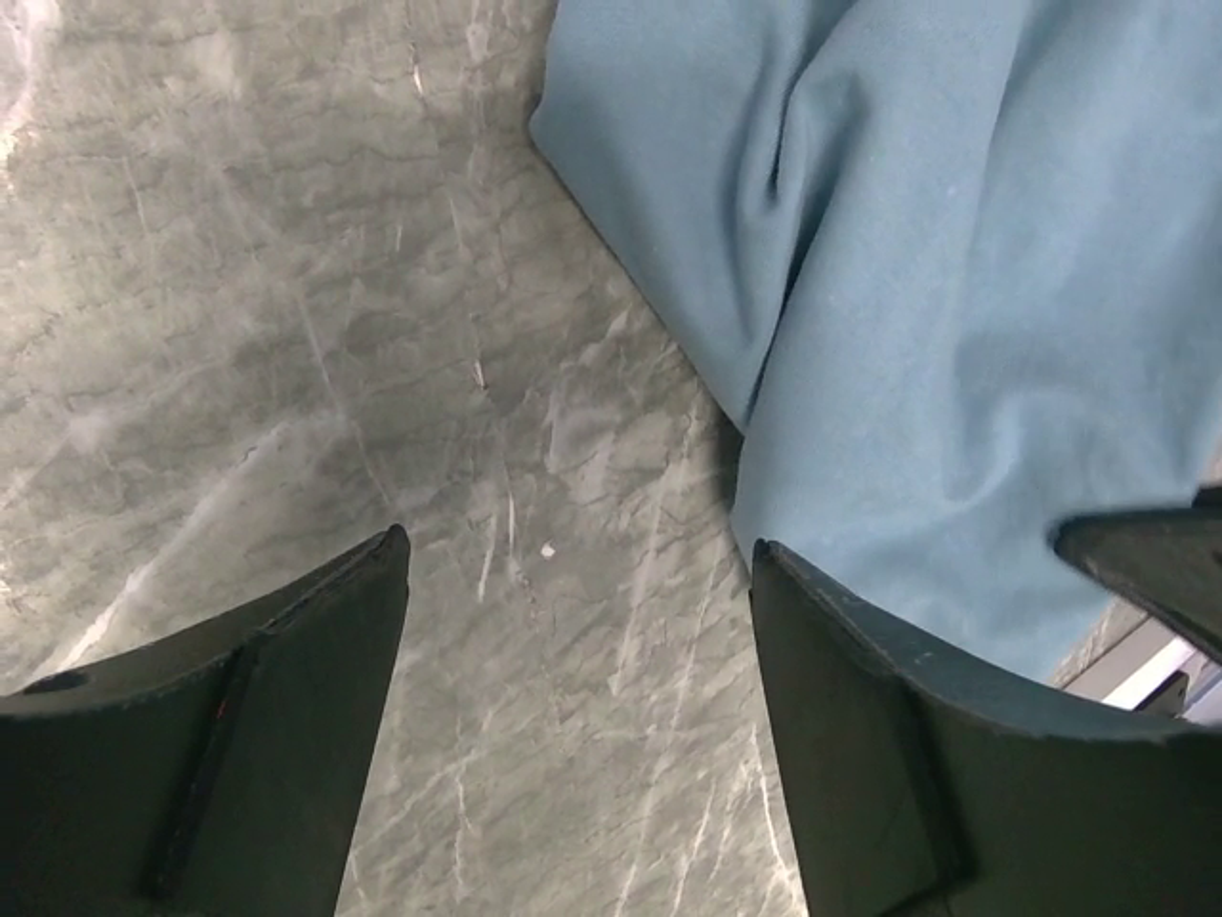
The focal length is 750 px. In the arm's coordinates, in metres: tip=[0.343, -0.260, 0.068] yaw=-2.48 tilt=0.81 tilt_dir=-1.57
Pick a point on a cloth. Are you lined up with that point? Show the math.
Cloth: at (919, 228)
Where the gripper would land, going straight down: (474, 484)
Error right in the image ~ 0.088 m
Error up in the image ~ 0.064 m
Image right, in the arm's axes = (cos(yaw), sin(yaw)) = (cos(-2.48), sin(-2.48)) = (-0.789, -0.614)
Image up, in the arm's axes = (-sin(yaw), cos(yaw)) = (0.614, -0.789)
Move = error right * image right + error up * image up = 0.088 * (-0.789, -0.614) + 0.064 * (0.614, -0.789) = (-0.030, -0.105) m
Target = tip + move = (0.343, -0.260) + (-0.030, -0.105) = (0.313, -0.365) m
Distance to move = sqrt((-0.030)**2 + (-0.105)**2) = 0.109 m
Lined up (within 0.02 m)? 0.109 >= 0.02, so no
